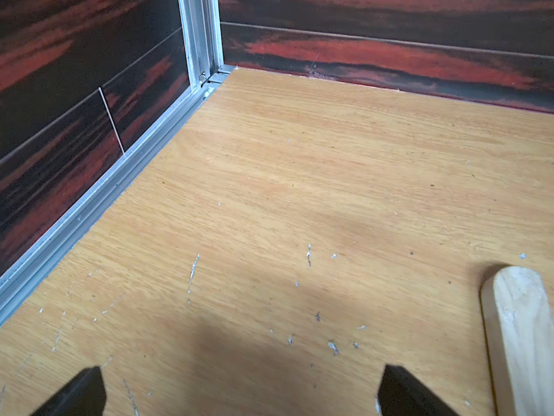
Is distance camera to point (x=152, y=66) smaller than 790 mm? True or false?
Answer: True.
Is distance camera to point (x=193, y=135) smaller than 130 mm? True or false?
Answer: False.
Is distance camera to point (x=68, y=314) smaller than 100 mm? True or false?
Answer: False.
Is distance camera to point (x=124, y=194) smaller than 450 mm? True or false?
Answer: True.
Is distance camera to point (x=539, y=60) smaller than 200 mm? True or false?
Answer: False.
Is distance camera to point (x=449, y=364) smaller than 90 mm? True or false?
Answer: False.
